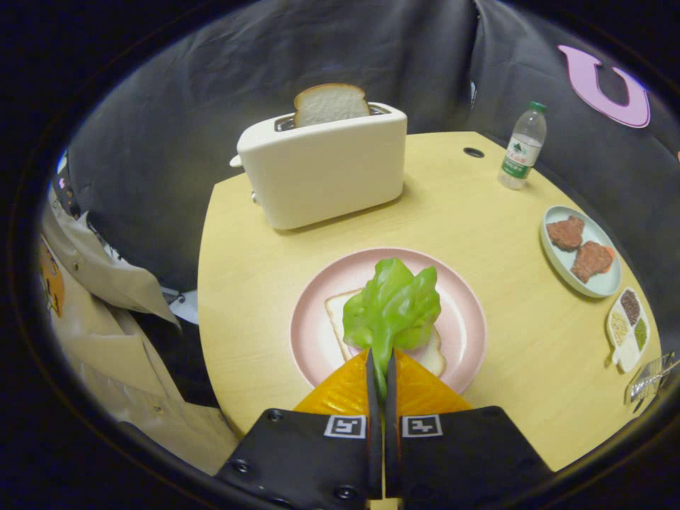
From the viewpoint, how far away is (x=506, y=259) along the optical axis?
0.861 feet

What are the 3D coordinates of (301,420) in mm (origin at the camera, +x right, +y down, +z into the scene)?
(-18, 67, 63)

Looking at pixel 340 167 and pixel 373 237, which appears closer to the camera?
pixel 340 167

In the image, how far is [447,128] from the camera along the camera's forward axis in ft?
2.072

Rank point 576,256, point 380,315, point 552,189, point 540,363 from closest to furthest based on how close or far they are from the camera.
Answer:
point 380,315, point 540,363, point 576,256, point 552,189

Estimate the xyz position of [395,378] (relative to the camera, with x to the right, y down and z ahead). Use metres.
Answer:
(0.025, 0.070, 0.097)

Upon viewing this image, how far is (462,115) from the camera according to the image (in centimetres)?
57.8

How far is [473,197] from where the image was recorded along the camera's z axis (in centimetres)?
34.7

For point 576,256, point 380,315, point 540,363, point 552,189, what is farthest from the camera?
point 552,189

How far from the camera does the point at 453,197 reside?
0.352m

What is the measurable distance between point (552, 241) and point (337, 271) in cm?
33.2

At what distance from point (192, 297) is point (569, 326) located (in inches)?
60.84

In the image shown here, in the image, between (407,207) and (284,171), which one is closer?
(284,171)

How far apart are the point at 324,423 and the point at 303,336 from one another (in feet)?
0.550

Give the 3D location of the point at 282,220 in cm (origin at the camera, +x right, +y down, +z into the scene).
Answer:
(-7.8, -5.3, 30.6)

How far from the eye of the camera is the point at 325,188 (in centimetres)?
27.9

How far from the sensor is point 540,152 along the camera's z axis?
41.6cm

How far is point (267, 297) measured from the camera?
279 millimetres

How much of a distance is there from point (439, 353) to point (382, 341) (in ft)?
0.321

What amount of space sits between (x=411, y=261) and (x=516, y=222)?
0.223 m

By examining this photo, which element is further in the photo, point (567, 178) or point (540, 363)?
point (567, 178)

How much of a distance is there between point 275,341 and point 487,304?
25.5 centimetres

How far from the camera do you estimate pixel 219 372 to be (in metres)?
0.224
